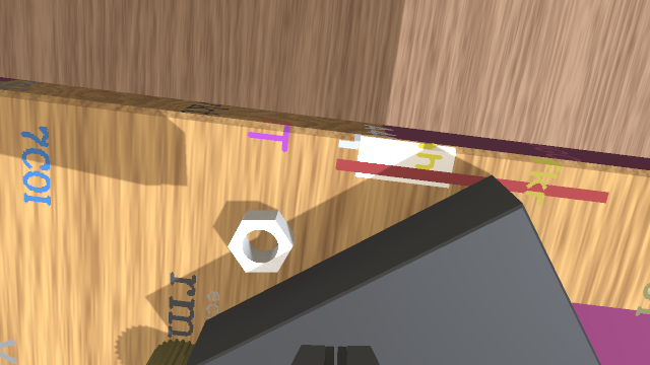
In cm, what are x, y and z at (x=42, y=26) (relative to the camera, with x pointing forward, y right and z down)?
(78.5, -43.5, -24.0)

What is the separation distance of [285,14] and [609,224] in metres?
0.670

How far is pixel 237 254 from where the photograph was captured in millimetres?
175

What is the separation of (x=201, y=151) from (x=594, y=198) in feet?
0.449

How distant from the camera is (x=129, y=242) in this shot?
18.6 cm

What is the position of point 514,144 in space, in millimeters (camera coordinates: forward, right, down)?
(193, 72, -14)

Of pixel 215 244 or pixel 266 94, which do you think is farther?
pixel 266 94

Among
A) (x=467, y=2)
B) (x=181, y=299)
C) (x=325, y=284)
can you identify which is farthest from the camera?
(x=467, y=2)

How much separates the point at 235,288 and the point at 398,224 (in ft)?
0.214

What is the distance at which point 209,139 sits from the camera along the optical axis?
17.4 cm

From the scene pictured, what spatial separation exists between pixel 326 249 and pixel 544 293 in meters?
0.073

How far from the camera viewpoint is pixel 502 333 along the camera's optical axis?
157 millimetres

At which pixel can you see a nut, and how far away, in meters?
(258, 257), 0.180 meters

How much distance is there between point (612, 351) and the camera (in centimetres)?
19.4

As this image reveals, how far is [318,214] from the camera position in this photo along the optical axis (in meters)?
0.181

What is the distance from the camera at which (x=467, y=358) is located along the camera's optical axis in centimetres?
16.0

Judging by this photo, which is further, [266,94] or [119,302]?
[266,94]

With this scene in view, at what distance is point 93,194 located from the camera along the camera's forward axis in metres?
0.181
